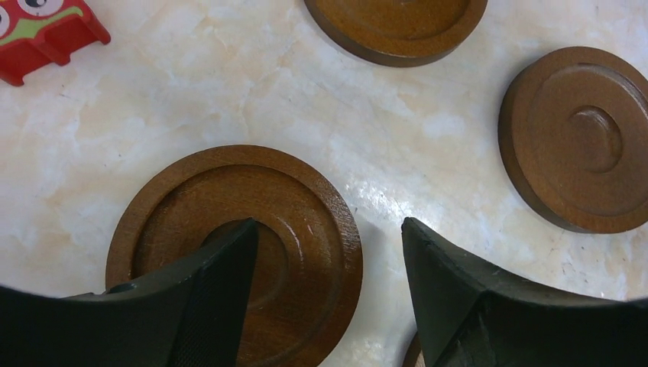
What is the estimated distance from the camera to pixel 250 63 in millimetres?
170

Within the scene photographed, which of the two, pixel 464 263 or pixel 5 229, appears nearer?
pixel 464 263

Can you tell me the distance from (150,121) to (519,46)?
0.213 meters

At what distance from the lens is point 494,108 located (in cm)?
19.0

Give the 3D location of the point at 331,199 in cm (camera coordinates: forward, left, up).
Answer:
(15.4, -0.1, -0.7)

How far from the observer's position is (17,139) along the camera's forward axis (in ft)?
0.481

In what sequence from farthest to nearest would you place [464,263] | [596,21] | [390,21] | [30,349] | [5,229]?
[596,21] > [390,21] > [5,229] > [464,263] > [30,349]

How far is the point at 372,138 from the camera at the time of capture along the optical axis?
0.175 m

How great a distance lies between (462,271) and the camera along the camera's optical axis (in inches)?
3.37

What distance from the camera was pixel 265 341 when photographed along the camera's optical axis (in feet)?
0.478

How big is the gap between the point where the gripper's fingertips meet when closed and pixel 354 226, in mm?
12

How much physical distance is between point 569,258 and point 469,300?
0.150 metres

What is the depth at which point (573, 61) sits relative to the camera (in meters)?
0.191

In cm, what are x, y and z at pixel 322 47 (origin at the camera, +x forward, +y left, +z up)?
(17.8, 0.4, 7.3)

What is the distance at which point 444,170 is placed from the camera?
0.179 metres

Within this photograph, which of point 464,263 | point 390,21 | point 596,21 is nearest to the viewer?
point 464,263

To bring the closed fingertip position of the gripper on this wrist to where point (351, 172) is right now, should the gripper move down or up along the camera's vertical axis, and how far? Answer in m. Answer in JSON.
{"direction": "up", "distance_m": 0.025}

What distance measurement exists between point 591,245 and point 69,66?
290 millimetres

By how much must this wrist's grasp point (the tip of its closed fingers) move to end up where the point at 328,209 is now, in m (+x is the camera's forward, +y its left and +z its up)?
(0.005, 0.001, 0.007)

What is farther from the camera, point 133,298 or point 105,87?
point 105,87

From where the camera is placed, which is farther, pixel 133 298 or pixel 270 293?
pixel 270 293

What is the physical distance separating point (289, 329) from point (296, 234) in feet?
0.139

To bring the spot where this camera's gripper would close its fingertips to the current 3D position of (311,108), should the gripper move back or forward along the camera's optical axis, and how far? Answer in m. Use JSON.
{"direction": "forward", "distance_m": 0.022}

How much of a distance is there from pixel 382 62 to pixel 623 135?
15.0 cm

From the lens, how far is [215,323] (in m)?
0.095

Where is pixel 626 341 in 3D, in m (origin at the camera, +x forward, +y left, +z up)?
(0.040, -0.037, -0.019)
